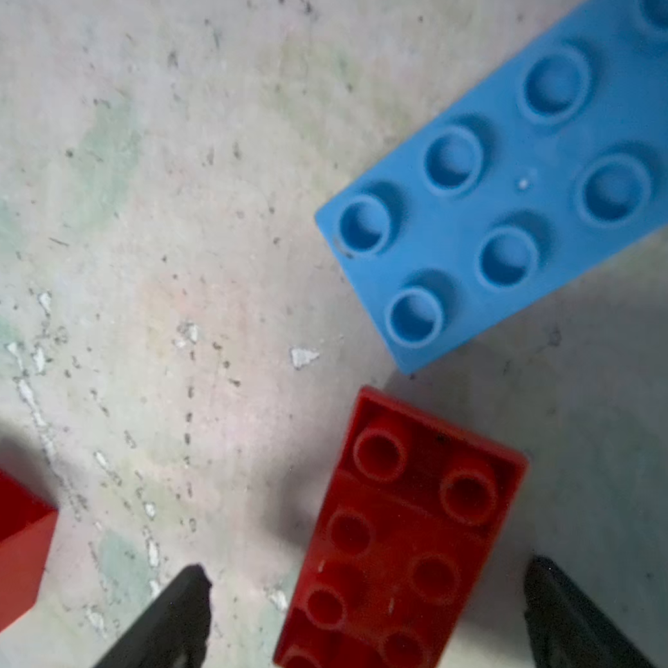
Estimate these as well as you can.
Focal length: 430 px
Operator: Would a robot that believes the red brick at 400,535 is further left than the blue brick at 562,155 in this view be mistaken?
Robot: no
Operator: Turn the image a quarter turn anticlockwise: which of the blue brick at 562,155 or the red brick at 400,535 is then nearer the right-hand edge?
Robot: the red brick
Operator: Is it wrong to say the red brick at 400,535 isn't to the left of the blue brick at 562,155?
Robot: yes
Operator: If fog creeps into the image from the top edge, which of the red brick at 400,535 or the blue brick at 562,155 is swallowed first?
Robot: the blue brick
